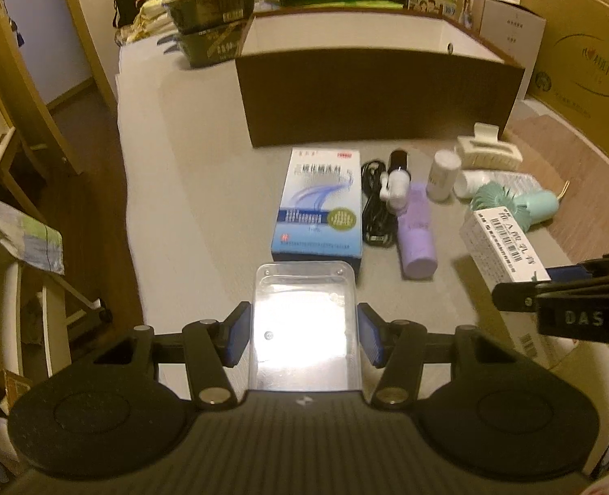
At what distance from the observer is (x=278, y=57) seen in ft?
0.82

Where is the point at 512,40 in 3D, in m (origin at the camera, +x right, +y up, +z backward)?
(0.357, 0.348, -0.332)

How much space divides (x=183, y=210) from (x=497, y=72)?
389 mm

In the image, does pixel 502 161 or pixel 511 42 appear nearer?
pixel 502 161

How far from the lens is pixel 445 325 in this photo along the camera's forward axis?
21.2 centimetres

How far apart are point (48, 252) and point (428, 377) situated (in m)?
0.72

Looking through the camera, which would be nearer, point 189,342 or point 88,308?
point 189,342

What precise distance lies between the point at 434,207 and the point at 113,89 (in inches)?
71.60

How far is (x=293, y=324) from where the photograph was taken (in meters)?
0.13

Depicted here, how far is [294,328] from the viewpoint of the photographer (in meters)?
0.13

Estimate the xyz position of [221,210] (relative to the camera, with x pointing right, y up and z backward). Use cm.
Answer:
(-8.3, 3.6, -29.3)

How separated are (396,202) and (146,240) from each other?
9.61 inches

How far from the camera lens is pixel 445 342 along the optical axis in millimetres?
88

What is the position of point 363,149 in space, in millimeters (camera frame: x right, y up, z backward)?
(68, 113, -334)

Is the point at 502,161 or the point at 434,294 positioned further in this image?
the point at 502,161

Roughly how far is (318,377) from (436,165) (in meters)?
0.22

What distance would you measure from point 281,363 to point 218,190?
23.0 centimetres

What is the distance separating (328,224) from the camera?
0.22 meters

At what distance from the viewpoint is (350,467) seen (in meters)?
0.04

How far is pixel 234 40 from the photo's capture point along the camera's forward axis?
19.93 inches

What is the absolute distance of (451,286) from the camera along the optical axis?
0.23 m

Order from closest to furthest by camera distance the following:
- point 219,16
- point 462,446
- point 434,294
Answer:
point 462,446, point 434,294, point 219,16

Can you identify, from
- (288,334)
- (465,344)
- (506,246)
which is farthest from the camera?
(506,246)
